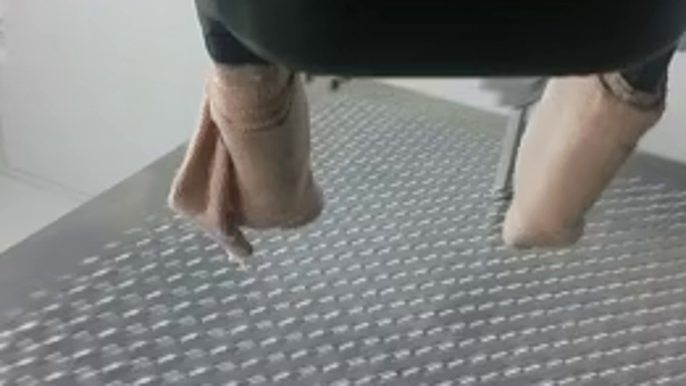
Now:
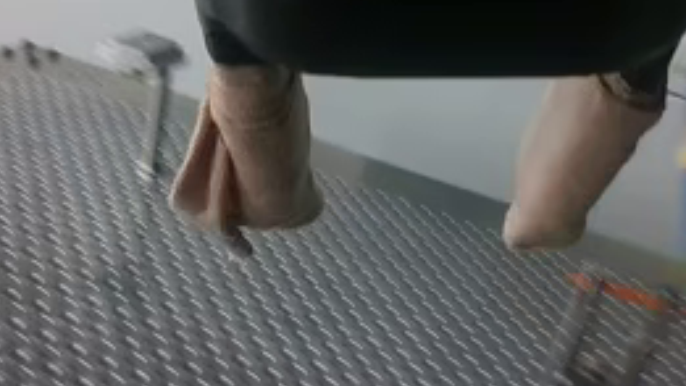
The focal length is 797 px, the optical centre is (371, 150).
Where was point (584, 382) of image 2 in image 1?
out of view
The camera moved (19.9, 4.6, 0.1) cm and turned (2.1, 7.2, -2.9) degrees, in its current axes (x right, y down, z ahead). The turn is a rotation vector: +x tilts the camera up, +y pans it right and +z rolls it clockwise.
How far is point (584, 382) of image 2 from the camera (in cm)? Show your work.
In image 1: out of view, so can't triangulate
Estimated depth ≈ 30.8 cm
